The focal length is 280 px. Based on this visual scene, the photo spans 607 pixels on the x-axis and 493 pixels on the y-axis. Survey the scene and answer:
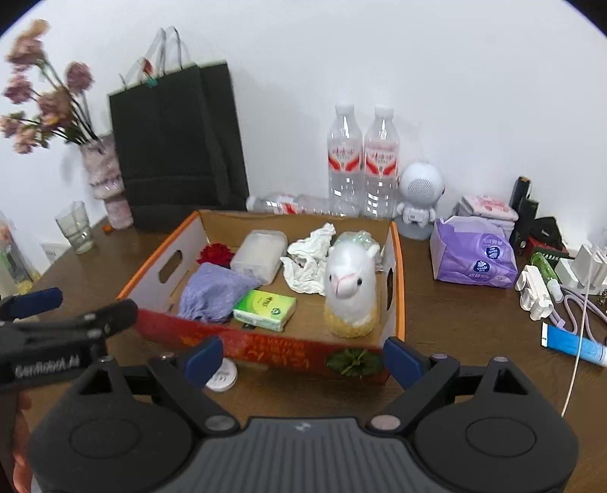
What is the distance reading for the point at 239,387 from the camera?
28.4 cm

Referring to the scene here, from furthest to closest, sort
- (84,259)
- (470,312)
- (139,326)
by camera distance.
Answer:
(84,259) > (470,312) > (139,326)

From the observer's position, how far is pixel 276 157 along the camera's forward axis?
1.732ft

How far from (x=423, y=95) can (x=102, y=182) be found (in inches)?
26.78

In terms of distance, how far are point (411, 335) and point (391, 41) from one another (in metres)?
0.466

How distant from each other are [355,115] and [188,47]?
0.367 meters

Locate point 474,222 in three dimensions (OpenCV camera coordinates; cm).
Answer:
(25.8, -7.7, 36.7)

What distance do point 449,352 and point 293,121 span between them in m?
0.461

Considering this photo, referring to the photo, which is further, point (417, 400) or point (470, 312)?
point (470, 312)

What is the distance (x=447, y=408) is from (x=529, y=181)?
575 mm

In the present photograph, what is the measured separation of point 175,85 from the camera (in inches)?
14.02

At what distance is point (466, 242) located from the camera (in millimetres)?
371

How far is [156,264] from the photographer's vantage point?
1.190 feet

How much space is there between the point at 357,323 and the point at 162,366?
0.754 ft

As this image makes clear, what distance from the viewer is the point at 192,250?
0.448 meters

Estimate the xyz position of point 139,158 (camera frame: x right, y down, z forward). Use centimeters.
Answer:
(-32.5, -22.8, 45.8)

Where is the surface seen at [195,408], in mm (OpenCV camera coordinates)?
(-26, 33, 60)

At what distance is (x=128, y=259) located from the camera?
1.602 feet

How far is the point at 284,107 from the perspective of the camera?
458 mm

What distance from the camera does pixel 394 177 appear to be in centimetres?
44.9

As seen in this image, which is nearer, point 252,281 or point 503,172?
point 252,281

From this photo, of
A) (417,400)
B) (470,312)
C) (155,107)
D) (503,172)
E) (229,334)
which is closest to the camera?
(417,400)

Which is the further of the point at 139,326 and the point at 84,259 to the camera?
the point at 84,259
